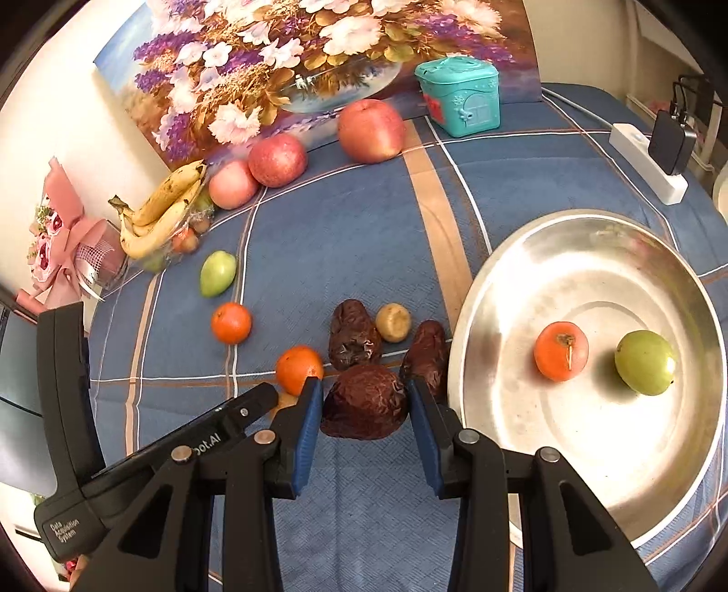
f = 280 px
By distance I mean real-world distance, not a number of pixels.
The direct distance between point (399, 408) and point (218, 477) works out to 7.5cm.
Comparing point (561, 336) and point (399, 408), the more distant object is point (561, 336).
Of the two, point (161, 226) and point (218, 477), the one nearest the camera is point (218, 477).
